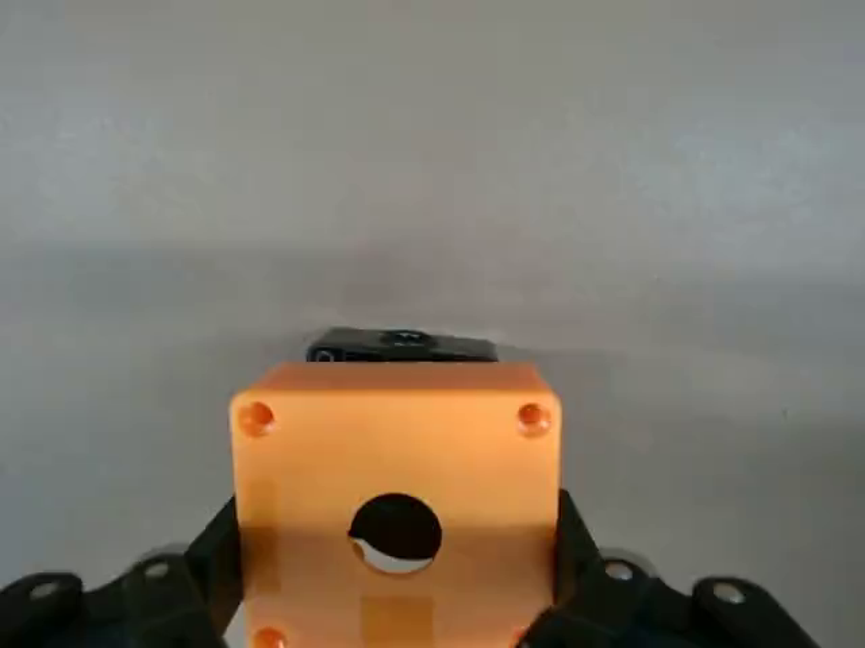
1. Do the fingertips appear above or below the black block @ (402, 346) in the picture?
below
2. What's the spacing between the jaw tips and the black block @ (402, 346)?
6.0 cm
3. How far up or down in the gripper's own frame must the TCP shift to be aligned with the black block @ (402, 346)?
up 4.0 cm
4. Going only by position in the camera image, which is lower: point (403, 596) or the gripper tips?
point (403, 596)
